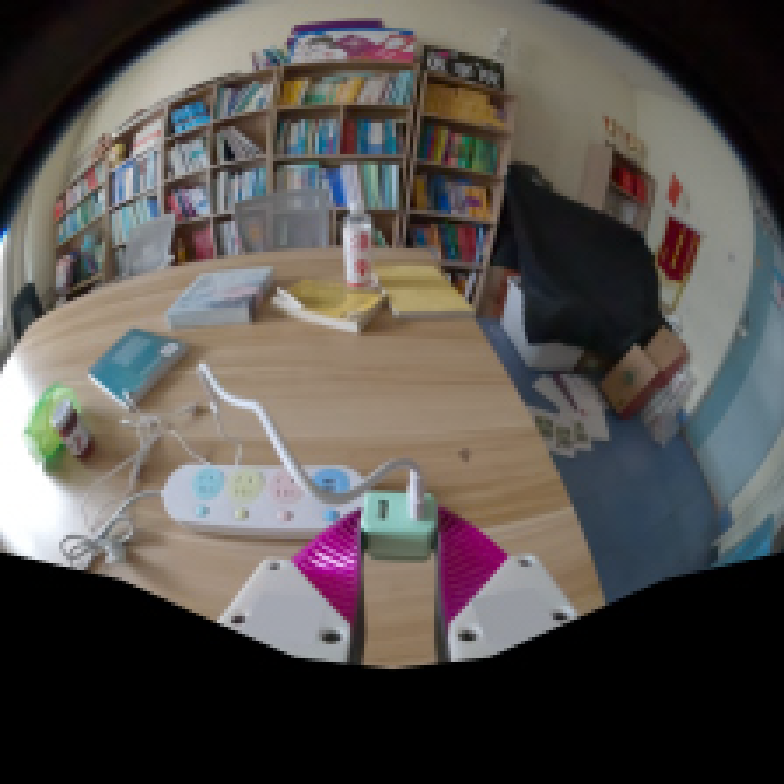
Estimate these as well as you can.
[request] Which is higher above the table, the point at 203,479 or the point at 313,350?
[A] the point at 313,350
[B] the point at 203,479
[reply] [B]
